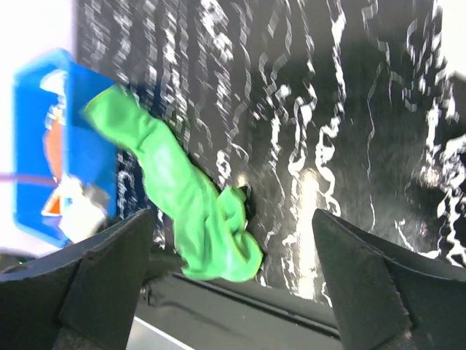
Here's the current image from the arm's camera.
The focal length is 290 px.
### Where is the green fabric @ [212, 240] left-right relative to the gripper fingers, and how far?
3.2 centimetres left or so.

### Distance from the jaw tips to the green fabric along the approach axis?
About 12.4 centimetres.

